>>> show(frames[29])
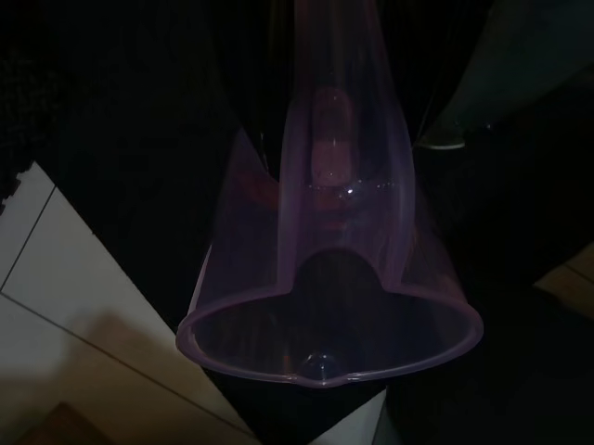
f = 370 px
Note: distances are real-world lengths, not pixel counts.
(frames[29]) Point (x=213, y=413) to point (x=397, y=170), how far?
0.757 m
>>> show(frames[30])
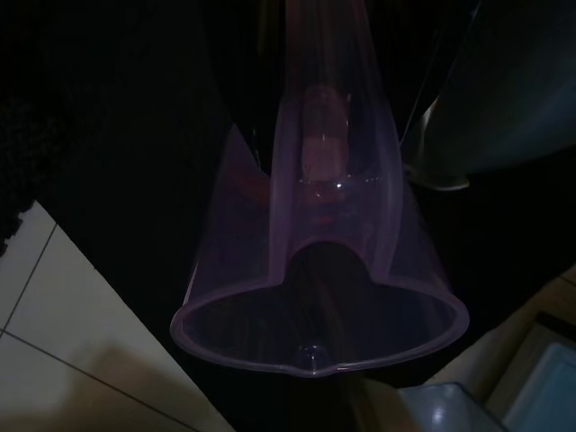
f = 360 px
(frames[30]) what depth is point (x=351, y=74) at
0.074 m
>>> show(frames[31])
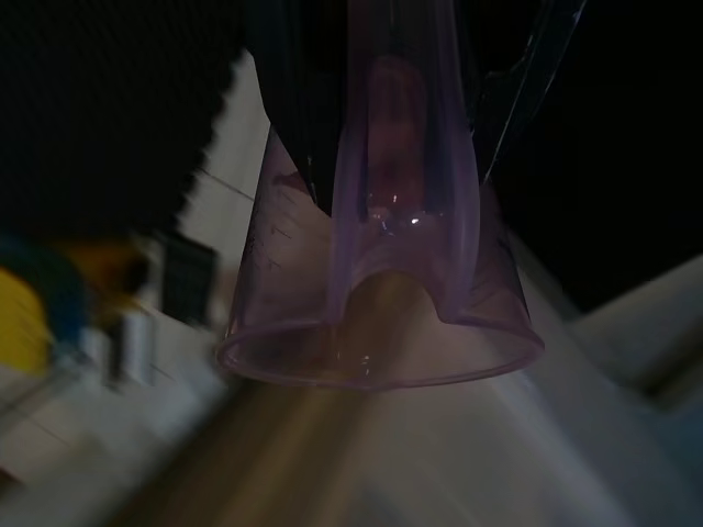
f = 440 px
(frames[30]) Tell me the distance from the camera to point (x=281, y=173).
0.072 m
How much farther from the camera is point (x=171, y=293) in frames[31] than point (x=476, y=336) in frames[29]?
0.740 m
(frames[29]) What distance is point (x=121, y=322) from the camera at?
0.681 m
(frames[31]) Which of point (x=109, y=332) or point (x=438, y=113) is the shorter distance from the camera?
point (x=438, y=113)
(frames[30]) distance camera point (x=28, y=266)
0.660 m
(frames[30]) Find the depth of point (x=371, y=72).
0.072 m
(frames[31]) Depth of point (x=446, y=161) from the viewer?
0.075 m
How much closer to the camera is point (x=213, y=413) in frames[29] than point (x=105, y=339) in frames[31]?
0.172 m
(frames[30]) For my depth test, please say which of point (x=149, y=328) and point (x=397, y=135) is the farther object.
point (x=149, y=328)
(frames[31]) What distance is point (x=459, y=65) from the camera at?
0.071 m
